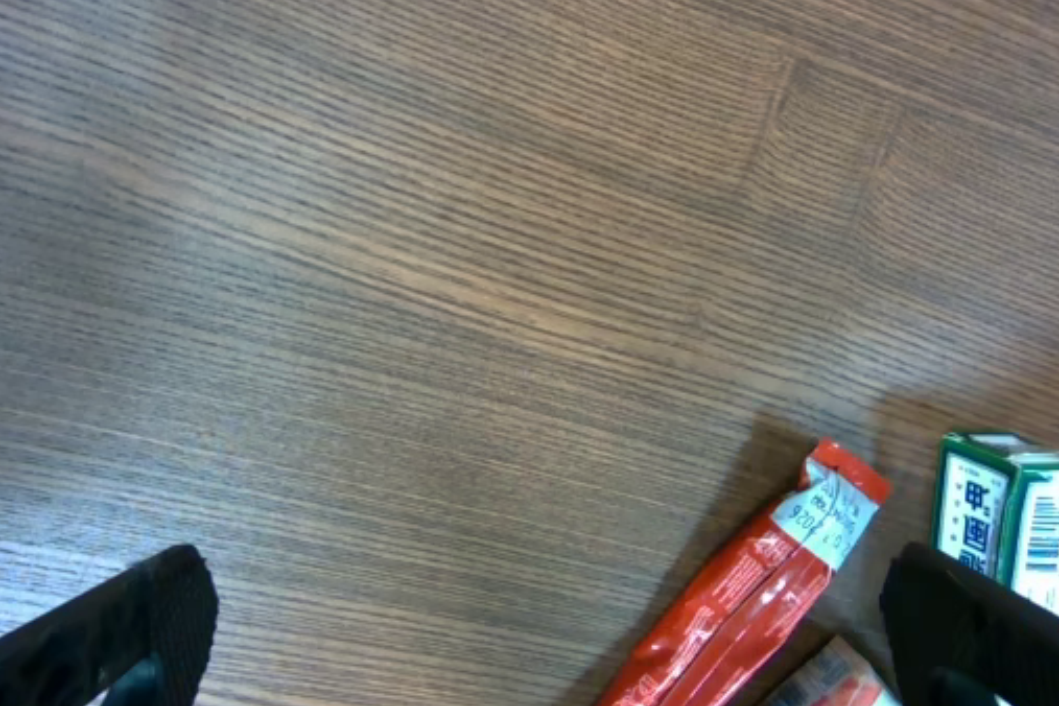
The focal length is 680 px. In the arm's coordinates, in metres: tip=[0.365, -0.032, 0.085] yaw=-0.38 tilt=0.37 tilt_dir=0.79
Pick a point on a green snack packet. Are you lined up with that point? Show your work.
Green snack packet: at (1014, 485)
Where the gripper would land: (500, 419)
Error right in the image ~ 0.140 m
Error up in the image ~ -0.016 m
Image right, in the arm's axes = (cos(yaw), sin(yaw)) = (cos(-0.38), sin(-0.38)) = (0.929, -0.371)
Image up, in the arm's axes = (-sin(yaw), cos(yaw)) = (0.371, 0.929)
Move = error right * image right + error up * image up = 0.140 * (0.929, -0.371) + (-0.016) * (0.371, 0.929) = (0.124, -0.067) m
Target = tip + move = (0.365, -0.032) + (0.124, -0.067) = (0.489, -0.099) m
Length of the move = sqrt(0.124**2 + (-0.067)**2) = 0.141 m
Lined up (within 0.02 m)? 0.141 >= 0.02, so no
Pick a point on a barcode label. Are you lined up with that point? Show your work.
Barcode label: at (1055, 498)
Where the gripper would land: (500, 419)
Error right in the image ~ 0.152 m
Error up in the image ~ -0.019 m
Image right, in the arm's axes = (cos(yaw), sin(yaw)) = (cos(-0.38), sin(-0.38)) = (0.929, -0.371)
Image up, in the arm's axes = (-sin(yaw), cos(yaw)) = (0.371, 0.929)
Move = error right * image right + error up * image up = 0.152 * (0.929, -0.371) + (-0.019) * (0.371, 0.929) = (0.134, -0.074) m
Target = tip + move = (0.365, -0.032) + (0.134, -0.074) = (0.499, -0.106) m
Length of the move = sqrt(0.134**2 + (-0.074)**2) = 0.153 m
Lined up (within 0.02 m)? 0.153 >= 0.02, so no
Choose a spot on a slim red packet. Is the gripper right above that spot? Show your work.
Slim red packet: at (721, 631)
Where the gripper would land: (500, 419)
Error right in the image ~ 0.064 m
Error up in the image ~ -0.063 m
Image right, in the arm's axes = (cos(yaw), sin(yaw)) = (cos(-0.38), sin(-0.38)) = (0.929, -0.371)
Image up, in the arm's axes = (-sin(yaw), cos(yaw)) = (0.371, 0.929)
Move = error right * image right + error up * image up = 0.064 * (0.929, -0.371) + (-0.063) * (0.371, 0.929) = (0.036, -0.082) m
Target = tip + move = (0.365, -0.032) + (0.036, -0.082) = (0.401, -0.114) m
Length of the move = sqrt(0.036**2 + (-0.082)**2) = 0.090 m
Lined up (within 0.02 m)? 0.090 >= 0.02, so no
